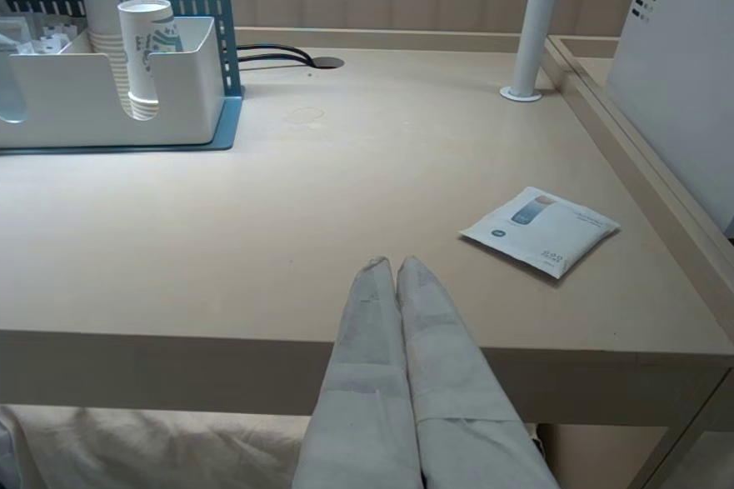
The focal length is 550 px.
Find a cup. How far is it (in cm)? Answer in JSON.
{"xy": [149, 27], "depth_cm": 55.8}
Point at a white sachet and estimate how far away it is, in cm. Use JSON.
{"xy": [541, 227], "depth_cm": 51.4}
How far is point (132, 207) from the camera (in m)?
0.540
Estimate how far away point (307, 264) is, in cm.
47.6
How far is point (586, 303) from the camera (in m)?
0.443
